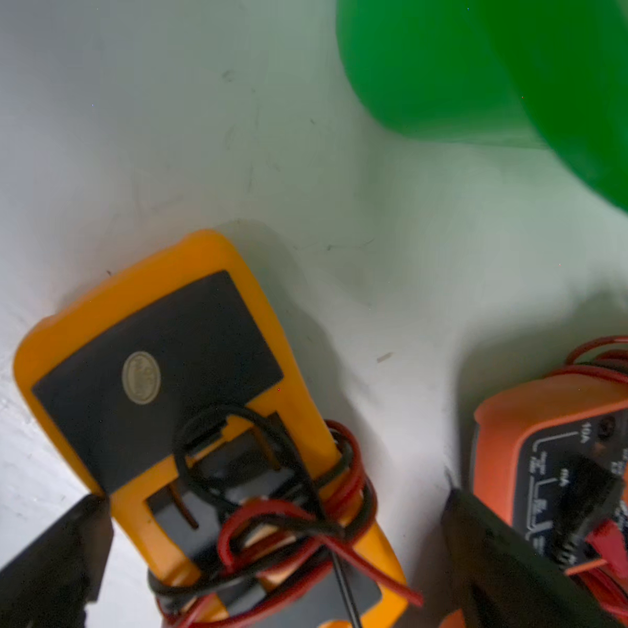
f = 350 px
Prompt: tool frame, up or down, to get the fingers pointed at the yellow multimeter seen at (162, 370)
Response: up

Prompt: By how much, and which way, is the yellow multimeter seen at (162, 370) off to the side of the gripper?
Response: left 1.2 inches

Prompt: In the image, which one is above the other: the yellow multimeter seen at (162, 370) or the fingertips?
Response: the yellow multimeter seen at (162, 370)

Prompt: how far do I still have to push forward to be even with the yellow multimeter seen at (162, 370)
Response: 0.4 inches

